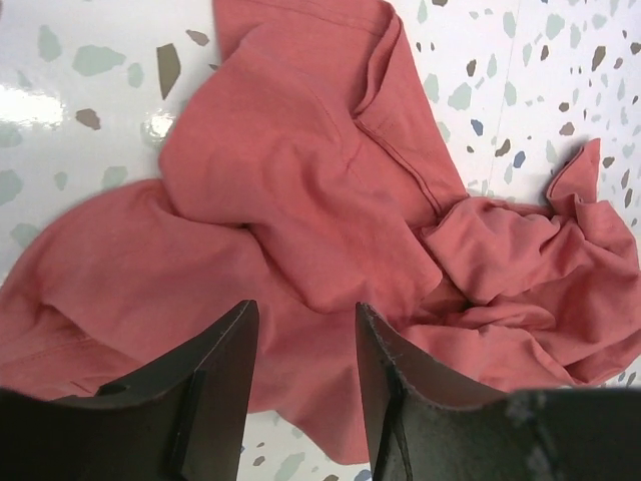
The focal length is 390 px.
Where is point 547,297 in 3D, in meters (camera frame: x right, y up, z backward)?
(0.192, -0.047, -0.338)

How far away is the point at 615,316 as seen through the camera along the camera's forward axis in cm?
30.2

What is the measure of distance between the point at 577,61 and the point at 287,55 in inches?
10.60

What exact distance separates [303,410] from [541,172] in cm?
28.4

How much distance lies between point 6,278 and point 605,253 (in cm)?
38.5

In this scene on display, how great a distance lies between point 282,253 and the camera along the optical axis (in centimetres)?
20.8

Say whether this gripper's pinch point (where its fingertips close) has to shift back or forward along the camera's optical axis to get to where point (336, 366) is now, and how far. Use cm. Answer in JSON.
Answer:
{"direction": "forward", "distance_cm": 5.0}

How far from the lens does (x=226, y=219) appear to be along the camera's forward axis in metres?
0.200

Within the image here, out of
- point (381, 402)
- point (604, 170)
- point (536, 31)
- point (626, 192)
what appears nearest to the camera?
point (381, 402)

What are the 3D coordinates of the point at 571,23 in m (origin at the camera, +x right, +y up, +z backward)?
(0.204, 0.184, -0.322)

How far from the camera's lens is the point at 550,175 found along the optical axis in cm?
34.7

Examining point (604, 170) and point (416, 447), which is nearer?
point (416, 447)

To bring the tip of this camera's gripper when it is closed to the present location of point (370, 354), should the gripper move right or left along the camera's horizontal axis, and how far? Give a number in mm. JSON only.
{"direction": "right", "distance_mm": 19}

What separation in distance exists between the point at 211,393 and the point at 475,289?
0.805ft

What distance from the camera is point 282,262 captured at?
0.210 m

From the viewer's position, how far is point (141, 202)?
19.2 cm

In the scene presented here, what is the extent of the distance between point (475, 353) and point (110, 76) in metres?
0.246

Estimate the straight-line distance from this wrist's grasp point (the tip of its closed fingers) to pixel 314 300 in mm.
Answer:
72

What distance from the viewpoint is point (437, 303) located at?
302 millimetres

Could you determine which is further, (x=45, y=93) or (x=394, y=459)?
(x=45, y=93)

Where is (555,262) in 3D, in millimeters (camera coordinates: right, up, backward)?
(193, -15, -327)

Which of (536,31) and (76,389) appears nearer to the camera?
(76,389)

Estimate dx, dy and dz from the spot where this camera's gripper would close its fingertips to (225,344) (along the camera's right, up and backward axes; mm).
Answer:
(-17, -1, 50)

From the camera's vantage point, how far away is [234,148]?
0.217 meters

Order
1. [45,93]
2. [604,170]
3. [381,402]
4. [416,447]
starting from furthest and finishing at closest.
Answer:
[604,170] → [45,93] → [381,402] → [416,447]

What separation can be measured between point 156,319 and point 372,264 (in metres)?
0.132

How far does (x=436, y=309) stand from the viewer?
303 millimetres
